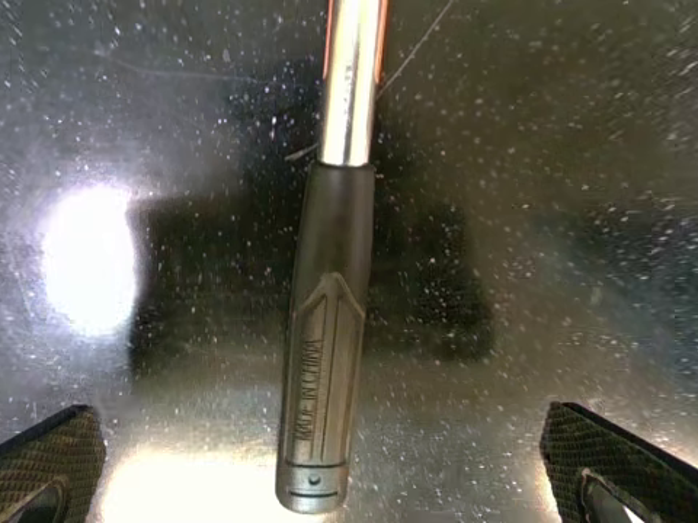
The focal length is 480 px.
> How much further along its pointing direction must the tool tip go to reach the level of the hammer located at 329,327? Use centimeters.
0.5 cm
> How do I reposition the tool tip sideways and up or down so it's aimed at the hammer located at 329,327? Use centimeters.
right: 0.1 cm, up: 1.8 cm
